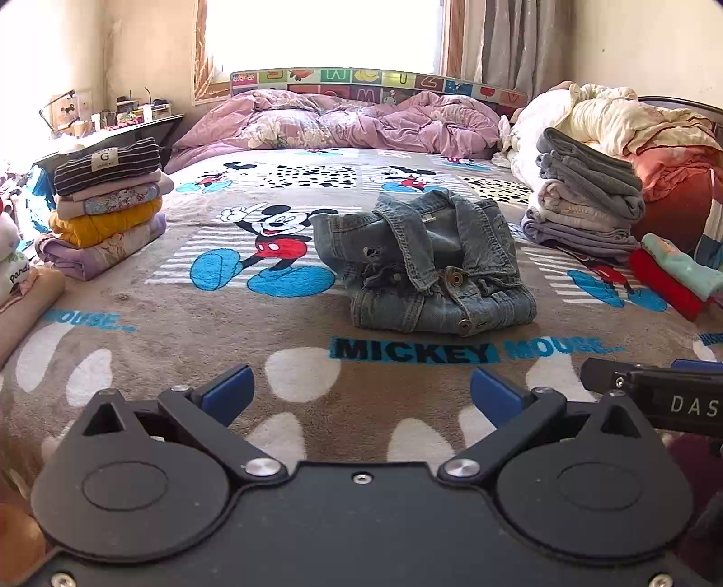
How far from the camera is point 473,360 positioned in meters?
0.324

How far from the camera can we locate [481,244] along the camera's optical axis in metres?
0.395

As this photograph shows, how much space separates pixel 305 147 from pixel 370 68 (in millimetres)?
633

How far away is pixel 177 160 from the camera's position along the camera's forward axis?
4.703 ft

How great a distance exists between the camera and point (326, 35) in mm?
1508

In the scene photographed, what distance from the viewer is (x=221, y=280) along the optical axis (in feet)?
1.371

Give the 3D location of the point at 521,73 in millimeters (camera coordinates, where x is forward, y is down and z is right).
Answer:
(1475, -1244, 903)

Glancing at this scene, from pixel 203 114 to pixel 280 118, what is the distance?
0.656 metres

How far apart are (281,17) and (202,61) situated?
52.5 cm

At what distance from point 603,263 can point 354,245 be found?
54.8cm

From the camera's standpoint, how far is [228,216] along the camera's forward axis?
25.15 inches

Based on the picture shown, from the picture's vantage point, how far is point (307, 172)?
0.993 meters

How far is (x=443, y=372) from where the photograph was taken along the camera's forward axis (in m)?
0.307

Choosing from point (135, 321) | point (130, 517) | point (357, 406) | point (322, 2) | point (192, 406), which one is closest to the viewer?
point (130, 517)

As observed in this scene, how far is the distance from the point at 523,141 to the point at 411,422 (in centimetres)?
125.1

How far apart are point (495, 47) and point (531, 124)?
0.769 meters

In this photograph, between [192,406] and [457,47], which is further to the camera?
[457,47]

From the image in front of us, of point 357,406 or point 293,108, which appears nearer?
point 357,406

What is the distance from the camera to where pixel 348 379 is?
0.297 metres

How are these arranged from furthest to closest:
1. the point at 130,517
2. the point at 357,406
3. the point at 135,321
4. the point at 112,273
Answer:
the point at 112,273, the point at 135,321, the point at 357,406, the point at 130,517

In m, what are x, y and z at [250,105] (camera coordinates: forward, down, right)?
(1.440, -0.928, -0.568)

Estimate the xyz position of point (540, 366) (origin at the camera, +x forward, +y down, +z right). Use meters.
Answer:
(0.314, 0.080, 0.187)
